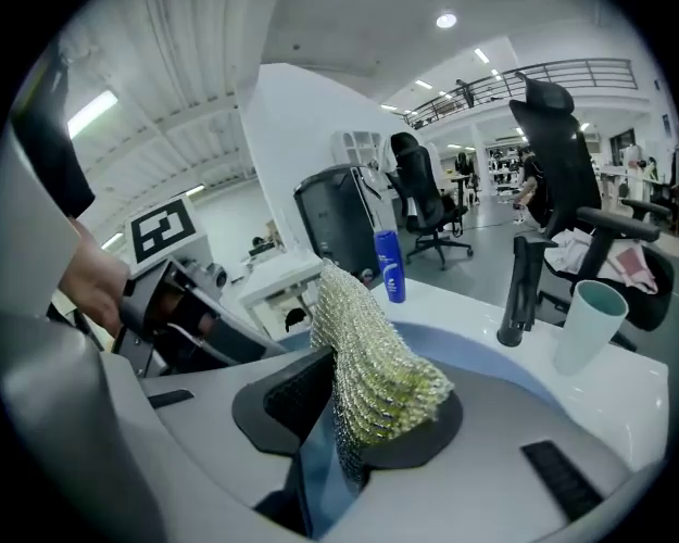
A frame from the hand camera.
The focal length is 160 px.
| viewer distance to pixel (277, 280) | 0.79 metres. |
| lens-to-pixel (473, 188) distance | 2.76 metres. |
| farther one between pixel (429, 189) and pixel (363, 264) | Pixel (363, 264). |
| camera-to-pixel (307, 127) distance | 1.92 metres. |
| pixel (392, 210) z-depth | 2.39 metres. |
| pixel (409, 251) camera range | 1.74 metres. |
